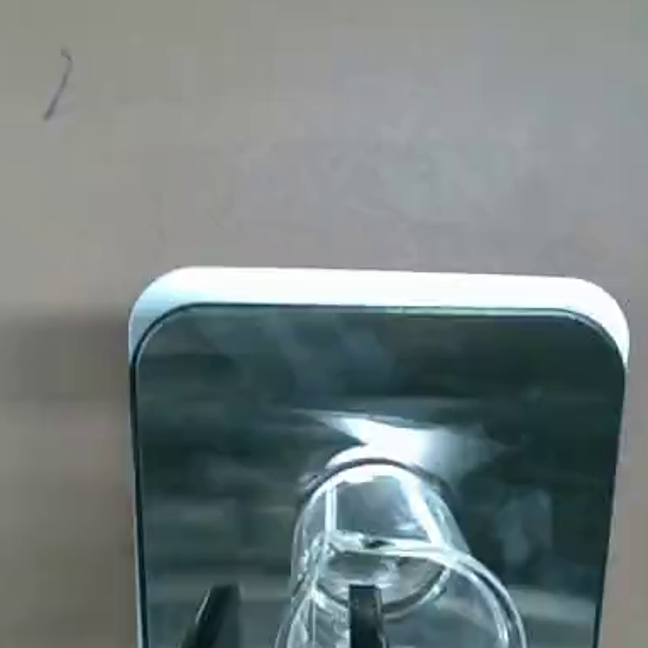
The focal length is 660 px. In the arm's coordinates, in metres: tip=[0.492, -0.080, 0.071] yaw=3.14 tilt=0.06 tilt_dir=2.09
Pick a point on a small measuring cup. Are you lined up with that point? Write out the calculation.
Small measuring cup: at (384, 567)
Where the gripper would land: (298, 596)
Offset right in the image: about 0.022 m
Offset up in the image: about 0.005 m
Image right, in the arm's axes = (cos(yaw), sin(yaw)) = (cos(3.14), sin(3.14)) = (-1.000, 0.002)
Image up, in the arm's axes = (-sin(yaw), cos(yaw)) = (-0.002, -1.000)
Move = offset right * image right + offset up * image up = 0.022 * (-1.000, 0.002) + 0.005 * (-0.002, -1.000) = (-0.022, -0.005) m
Goal = tip + move = (0.492, -0.080) + (-0.022, -0.005) = (0.470, -0.085) m
Distance to move = sqrt((-0.022)^2 + (-0.005)^2) = 0.023 m
Lined up (within 0.02 m)? 0.023 >= 0.02, so no
